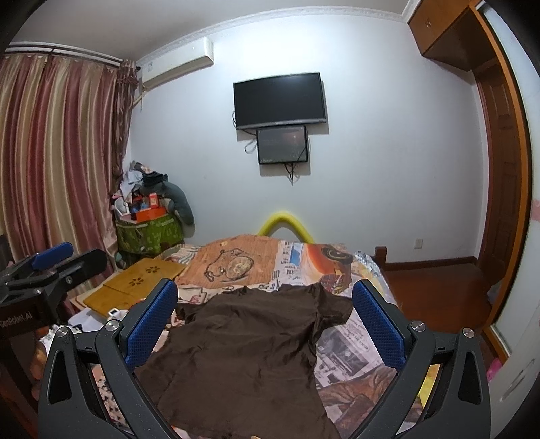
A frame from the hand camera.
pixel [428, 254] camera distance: 150 centimetres
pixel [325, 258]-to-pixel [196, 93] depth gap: 75 centimetres
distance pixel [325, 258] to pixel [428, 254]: 146 centimetres
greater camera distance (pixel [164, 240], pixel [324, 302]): Pixel [164, 240]
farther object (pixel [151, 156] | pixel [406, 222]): Pixel [151, 156]
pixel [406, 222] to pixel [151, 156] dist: 254 centimetres
